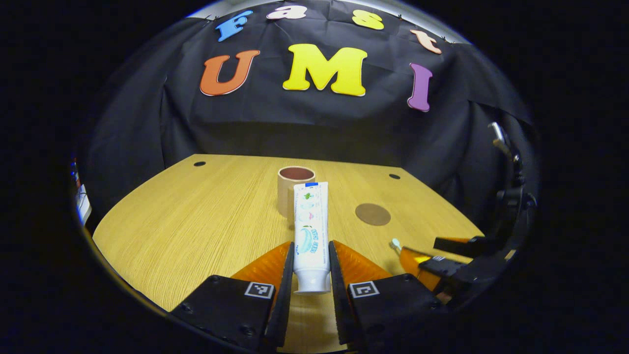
**Let's figure out how wide the toothpaste at (310, 226) is.**
30 mm

**I'd like to know the distance between the desk at (196, 217) and the toothpaste at (310, 226).**
270 mm

**Which sits in front relative to the camera, the desk at (196, 217) or the toothpaste at (310, 226)?**
the toothpaste

